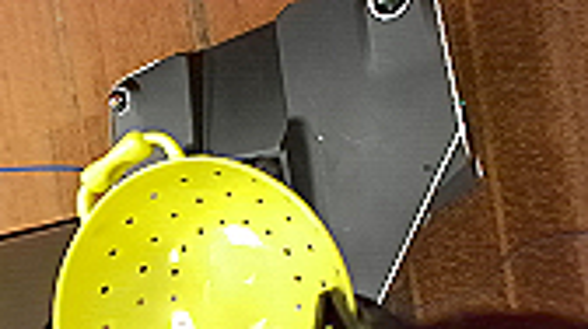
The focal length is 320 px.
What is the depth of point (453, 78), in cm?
37.5
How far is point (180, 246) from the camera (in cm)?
14.3
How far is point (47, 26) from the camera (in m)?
1.14
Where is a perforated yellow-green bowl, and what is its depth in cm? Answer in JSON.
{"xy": [204, 250], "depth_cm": 14.5}
